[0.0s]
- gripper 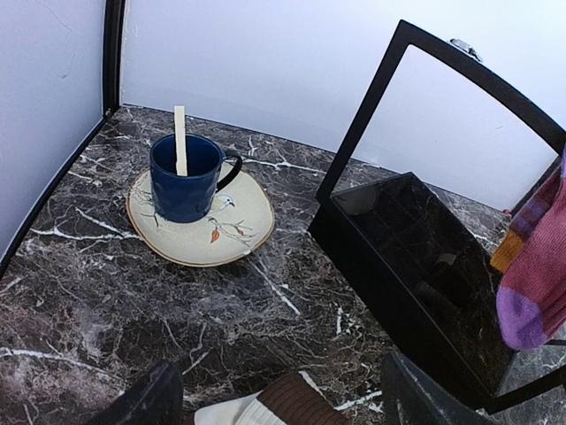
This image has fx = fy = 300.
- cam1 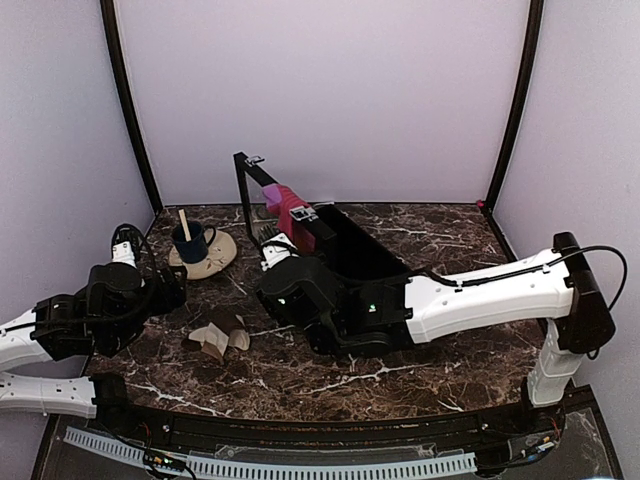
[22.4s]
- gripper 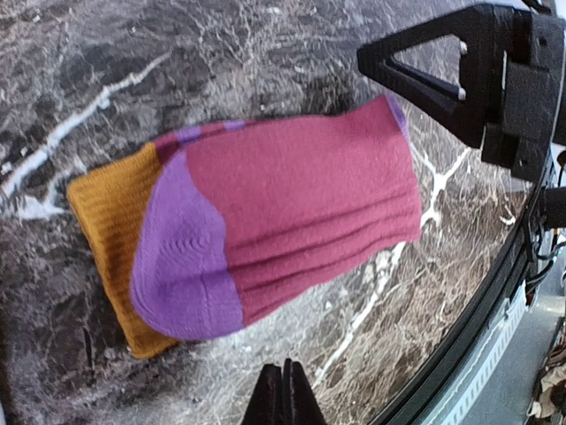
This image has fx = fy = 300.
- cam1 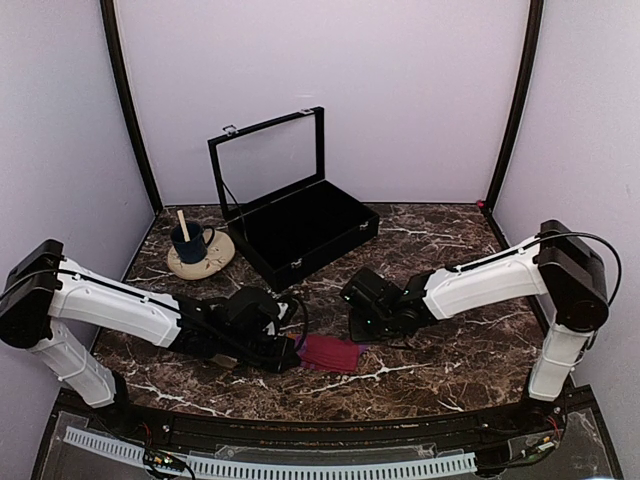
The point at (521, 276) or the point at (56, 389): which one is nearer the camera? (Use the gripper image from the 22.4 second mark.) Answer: the point at (56, 389)
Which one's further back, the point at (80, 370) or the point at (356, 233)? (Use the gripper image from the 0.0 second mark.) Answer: the point at (356, 233)
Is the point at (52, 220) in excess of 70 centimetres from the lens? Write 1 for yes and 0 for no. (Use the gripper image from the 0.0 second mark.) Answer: 0
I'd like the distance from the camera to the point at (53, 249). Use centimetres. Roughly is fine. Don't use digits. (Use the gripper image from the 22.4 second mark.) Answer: ten centimetres
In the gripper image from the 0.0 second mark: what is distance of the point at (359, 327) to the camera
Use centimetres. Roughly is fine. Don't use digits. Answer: thirty-six centimetres
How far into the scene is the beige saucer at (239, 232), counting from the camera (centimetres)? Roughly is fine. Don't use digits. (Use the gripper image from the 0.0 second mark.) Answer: forty centimetres
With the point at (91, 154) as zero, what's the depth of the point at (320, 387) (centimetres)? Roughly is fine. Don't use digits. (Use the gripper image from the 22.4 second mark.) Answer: four centimetres
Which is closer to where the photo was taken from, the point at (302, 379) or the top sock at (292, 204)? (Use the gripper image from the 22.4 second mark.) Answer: the point at (302, 379)
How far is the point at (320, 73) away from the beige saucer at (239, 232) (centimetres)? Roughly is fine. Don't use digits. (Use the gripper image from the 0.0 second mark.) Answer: thirty-six centimetres
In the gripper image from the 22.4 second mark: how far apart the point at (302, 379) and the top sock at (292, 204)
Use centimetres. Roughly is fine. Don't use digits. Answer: seven centimetres
